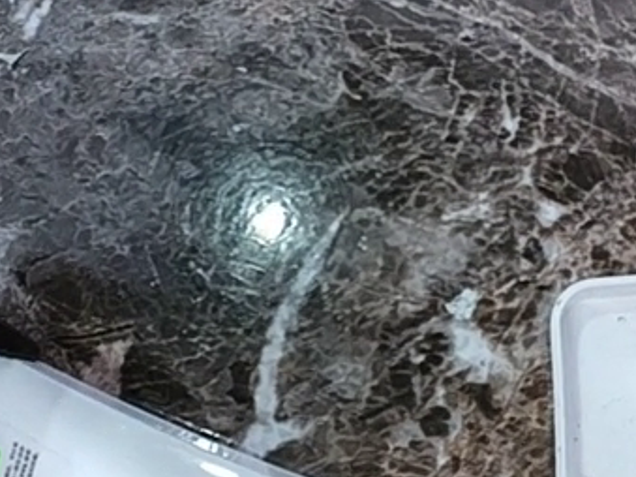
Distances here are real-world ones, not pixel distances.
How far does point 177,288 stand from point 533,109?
0.280 feet

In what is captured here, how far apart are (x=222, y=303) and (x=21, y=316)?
2.21 inches

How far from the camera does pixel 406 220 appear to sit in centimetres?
12.8

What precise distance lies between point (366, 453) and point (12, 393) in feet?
0.24

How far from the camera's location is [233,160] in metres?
0.14

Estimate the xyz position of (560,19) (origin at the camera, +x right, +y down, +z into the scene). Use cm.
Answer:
(5.4, -4.9, 13.2)

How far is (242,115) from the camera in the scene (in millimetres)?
147

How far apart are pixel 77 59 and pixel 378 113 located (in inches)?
3.58

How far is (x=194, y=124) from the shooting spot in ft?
0.49

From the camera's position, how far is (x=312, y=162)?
0.14 metres

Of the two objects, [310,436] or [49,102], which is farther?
[49,102]

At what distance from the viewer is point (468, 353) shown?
117 mm

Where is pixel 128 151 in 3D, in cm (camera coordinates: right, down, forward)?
(-4.7, -2.1, 15.4)

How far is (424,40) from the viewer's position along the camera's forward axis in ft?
0.46

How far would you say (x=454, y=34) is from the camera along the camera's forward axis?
0.14 m

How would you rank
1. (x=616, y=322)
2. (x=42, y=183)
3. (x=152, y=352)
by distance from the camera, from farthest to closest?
1. (x=42, y=183)
2. (x=152, y=352)
3. (x=616, y=322)

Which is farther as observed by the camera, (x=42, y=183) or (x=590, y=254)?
(x=42, y=183)

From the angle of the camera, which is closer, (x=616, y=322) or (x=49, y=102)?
(x=616, y=322)

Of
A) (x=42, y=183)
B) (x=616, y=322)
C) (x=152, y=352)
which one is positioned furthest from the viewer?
(x=42, y=183)

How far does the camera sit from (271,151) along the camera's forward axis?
0.466 ft

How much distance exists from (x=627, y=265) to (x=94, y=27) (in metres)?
0.15

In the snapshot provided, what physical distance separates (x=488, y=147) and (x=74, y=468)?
4.12 inches

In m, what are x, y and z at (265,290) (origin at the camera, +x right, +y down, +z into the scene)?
(-0.011, 0.011, 0.132)
